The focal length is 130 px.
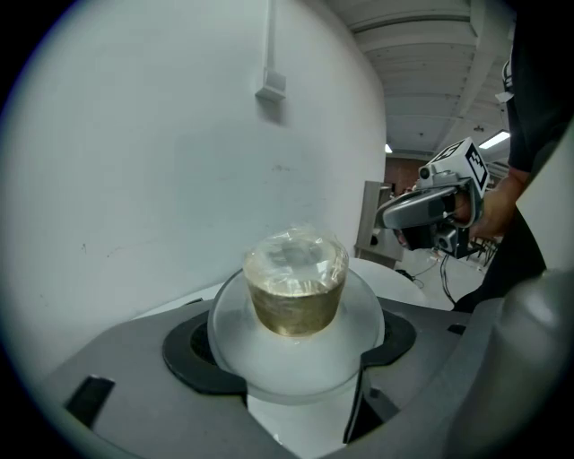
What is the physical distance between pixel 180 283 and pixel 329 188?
734 mm

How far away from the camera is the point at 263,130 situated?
1.157 ft

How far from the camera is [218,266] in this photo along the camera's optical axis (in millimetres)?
370

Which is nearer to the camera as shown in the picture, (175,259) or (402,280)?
(175,259)

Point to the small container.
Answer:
[295,293]

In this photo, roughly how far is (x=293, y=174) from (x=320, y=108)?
363mm

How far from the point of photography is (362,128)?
0.836 meters

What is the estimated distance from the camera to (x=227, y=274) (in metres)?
0.395

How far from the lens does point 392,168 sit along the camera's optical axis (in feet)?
14.347

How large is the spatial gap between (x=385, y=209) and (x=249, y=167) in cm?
35.4

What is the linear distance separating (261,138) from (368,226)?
1.174 m

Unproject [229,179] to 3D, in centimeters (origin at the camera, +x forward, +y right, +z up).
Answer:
(33.3, -16.0, 13.3)

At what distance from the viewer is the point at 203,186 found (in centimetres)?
29.2

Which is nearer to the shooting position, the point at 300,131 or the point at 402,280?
the point at 402,280

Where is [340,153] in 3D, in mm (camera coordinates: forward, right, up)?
(678, 288, 426)

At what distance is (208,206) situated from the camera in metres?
0.314

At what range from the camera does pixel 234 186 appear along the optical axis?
0.348 meters

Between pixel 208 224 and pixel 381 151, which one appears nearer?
pixel 208 224
